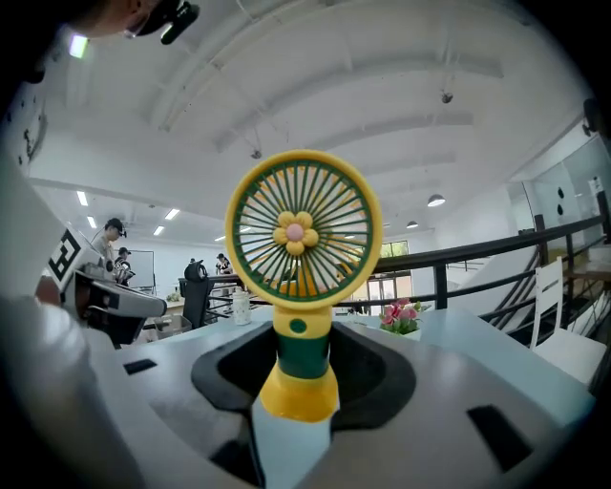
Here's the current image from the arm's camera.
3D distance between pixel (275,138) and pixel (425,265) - 3.33 m
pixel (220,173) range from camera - 2.72 m
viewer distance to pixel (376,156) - 3.20 m
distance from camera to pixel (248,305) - 0.69 m
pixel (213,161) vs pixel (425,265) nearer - Pixel (425,265)
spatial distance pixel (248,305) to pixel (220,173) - 3.26 m
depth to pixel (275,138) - 2.55 m
